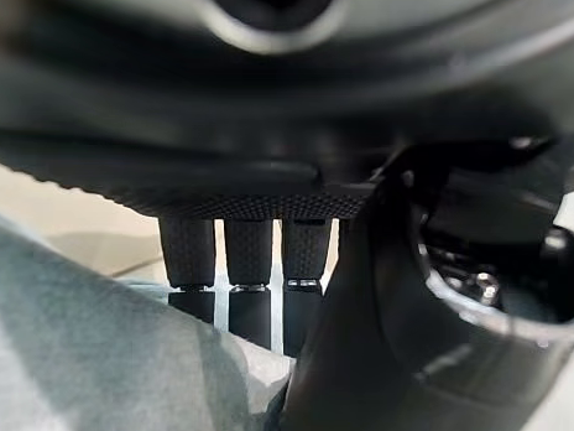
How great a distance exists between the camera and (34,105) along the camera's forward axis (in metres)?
0.059

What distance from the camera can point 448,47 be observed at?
0.166 feet

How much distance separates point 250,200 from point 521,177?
50 mm

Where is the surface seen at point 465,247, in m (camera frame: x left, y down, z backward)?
(-0.033, 0.006, -0.069)

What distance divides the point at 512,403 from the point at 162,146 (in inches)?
3.07

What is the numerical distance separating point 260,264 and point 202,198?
0.155 ft

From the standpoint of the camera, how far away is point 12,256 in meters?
0.075

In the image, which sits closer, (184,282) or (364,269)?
(364,269)

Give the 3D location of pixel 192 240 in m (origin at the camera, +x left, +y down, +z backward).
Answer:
(0.028, 0.008, -0.111)

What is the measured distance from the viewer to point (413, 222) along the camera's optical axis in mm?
67

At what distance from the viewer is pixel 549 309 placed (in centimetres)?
6.2

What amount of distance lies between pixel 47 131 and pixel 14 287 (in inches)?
1.29

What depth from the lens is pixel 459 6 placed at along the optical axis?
1.96 inches

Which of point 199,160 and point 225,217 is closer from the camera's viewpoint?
point 199,160

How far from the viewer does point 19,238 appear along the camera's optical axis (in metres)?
0.078

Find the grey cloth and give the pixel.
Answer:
[24, 391]

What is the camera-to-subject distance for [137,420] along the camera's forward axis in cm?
7.9
